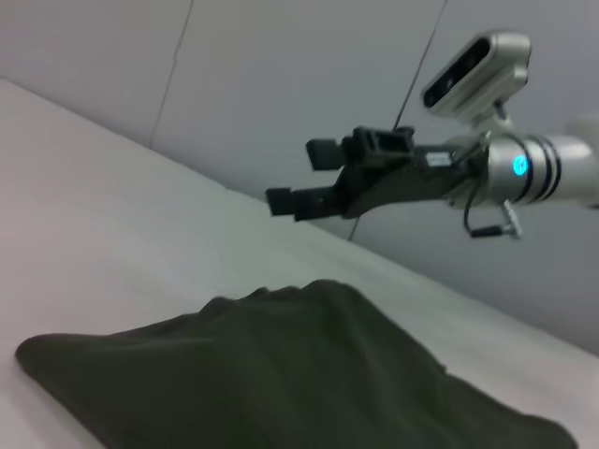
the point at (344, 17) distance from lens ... 0.870 m
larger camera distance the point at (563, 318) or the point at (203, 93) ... the point at (203, 93)
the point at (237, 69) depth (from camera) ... 0.942 m
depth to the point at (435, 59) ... 0.831 m
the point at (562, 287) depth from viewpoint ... 0.807 m
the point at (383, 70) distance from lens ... 0.859 m
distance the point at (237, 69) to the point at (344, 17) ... 0.194 m
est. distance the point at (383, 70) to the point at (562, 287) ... 0.405 m
